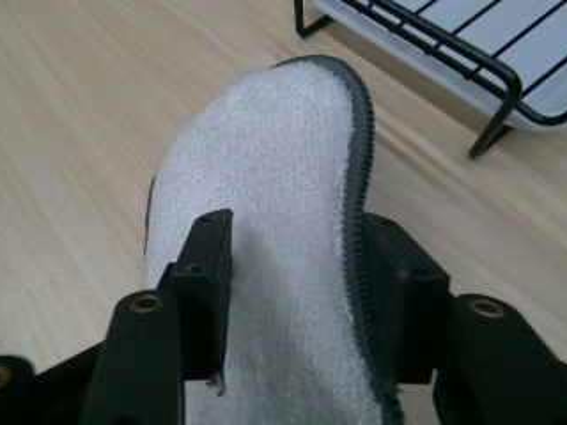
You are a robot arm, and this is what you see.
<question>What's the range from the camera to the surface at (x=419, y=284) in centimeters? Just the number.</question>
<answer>6.9</answer>
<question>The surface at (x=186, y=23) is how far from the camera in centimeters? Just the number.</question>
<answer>21.2</answer>
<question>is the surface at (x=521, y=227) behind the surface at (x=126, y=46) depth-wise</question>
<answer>No.</answer>
